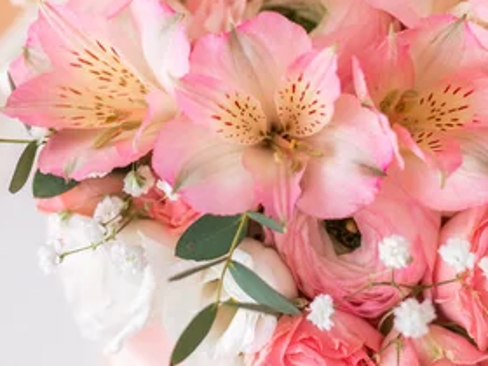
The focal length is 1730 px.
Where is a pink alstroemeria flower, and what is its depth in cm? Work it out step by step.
Position in the image: (271, 128)
Endpoints: (176, 94), (386, 168)
Apparent size = √((386 - 176)² + (168 - 94)²) = 223 px
True size ≈ 5.9 cm
Distance from the camera = focal length · true size / apparent size = 1730 · 5.9 / 223 = 45.8 cm
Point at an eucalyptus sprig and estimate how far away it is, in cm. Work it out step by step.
Position in the image: (220, 253)
Endpoints: (180, 363), (237, 215)
Apparent size = √((237 - 180)² + (363 - 215)²) = 159 px
True size ≈ 4.4 cm
Distance from the camera = focal length · true size / apparent size = 1730 · 4.4 / 159 = 47.9 cm
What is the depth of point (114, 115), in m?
0.48
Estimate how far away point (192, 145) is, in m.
0.46
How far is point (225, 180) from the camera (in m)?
0.46
